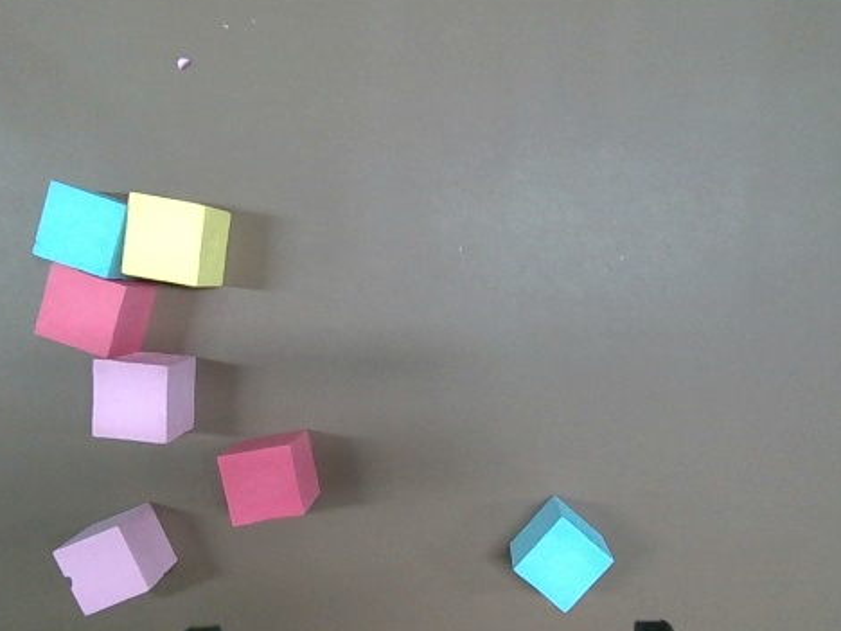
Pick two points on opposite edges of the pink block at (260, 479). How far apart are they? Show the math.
Physical size ≈ 7.3 cm
Opposite edges: (222, 487), (314, 469)
Apparent size = √((314 - 222)² + (487 - 469)²) = 94 px
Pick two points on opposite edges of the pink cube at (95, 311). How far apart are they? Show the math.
Physical size ≈ 5.7 cm
Opposite edges: (86, 349), (103, 279)
Apparent size = √((103 - 86)² + (349 - 279)²) = 72 px
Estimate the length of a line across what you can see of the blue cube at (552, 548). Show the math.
Physical size ≈ 7.3 cm
Opposite edges: (526, 525), (592, 583)
Apparent size = √((592 - 526)² + (583 - 525)²) = 88 px
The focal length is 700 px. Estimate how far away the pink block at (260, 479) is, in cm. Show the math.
Distance from the camera = focal length × physical size / apparent size = 700 × 7.3 / 94 = 54.4 cm
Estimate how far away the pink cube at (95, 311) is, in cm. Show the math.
Distance from the camera = focal length × physical size / apparent size = 700 × 5.7 / 72 = 55.4 cm
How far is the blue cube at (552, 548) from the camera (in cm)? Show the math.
Distance from the camera = focal length × physical size / apparent size = 700 × 7.3 / 88 = 58.1 cm
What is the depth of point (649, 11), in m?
0.56
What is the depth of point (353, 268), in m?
0.59
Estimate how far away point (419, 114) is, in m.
0.57
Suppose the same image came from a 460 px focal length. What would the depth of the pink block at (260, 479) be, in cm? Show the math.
Distance from the camera = focal length × physical size / apparent size = 460 × 7.3 / 94 = 35.7 cm
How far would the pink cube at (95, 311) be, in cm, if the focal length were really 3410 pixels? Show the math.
Distance from the camera = focal length × physical size / apparent size = 3410 × 5.7 / 72 = 270.0 cm
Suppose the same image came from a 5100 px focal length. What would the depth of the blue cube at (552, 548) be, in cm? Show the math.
Distance from the camera = focal length × physical size / apparent size = 5100 × 7.3 / 88 = 423.1 cm
